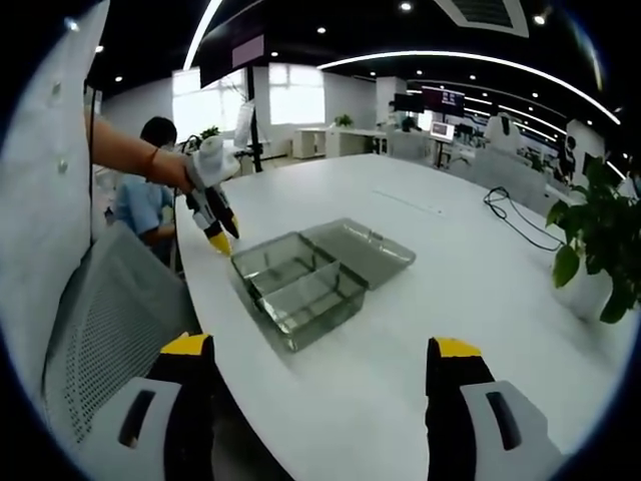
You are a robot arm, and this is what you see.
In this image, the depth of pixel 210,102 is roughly 3.489 m.
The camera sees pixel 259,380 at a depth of 0.184 m.
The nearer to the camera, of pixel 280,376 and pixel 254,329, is pixel 280,376.
